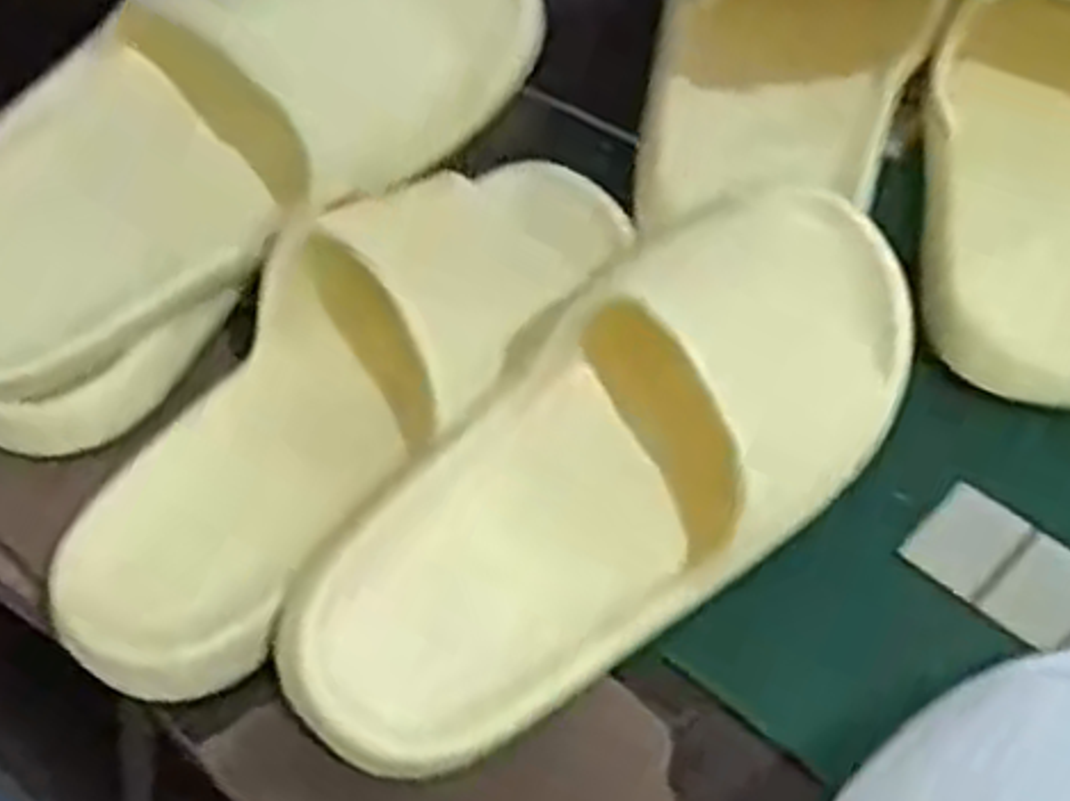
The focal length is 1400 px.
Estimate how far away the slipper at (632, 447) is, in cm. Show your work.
Edges: (306, 730), (891, 245)
True span across the view ≈ 23.5 cm
Span in the image = √((891 − 306)² + (730 − 245)²) = 760 px
Distance = focal length × true span / span in the image = 1400 × 23.5 / 760 = 43.3 cm
